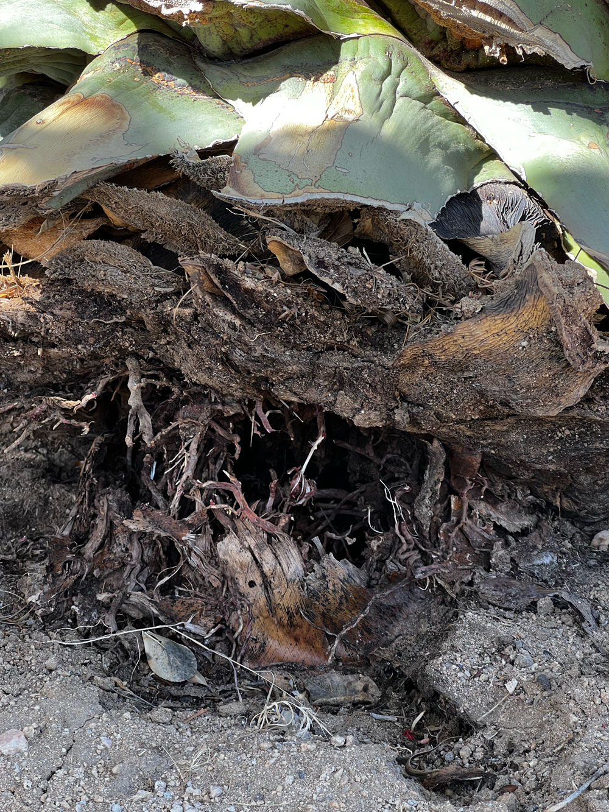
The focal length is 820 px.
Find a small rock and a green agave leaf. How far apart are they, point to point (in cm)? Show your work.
Small rock: pixel (341, 689), depth ≈ 65.5 cm
Green agave leaf: pixel (348, 128), depth ≈ 53.9 cm
Gap in the image plane ≈ 40.7 cm
Depth gap = 65.5 - 53.9 = 11.6 cm
Distance = √(gap in the image plane² + depth gap²) = √(40.7² + 11.6²) = 42.3 cm
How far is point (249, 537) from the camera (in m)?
0.71
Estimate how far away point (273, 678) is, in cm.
65.8
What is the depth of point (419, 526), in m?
0.72
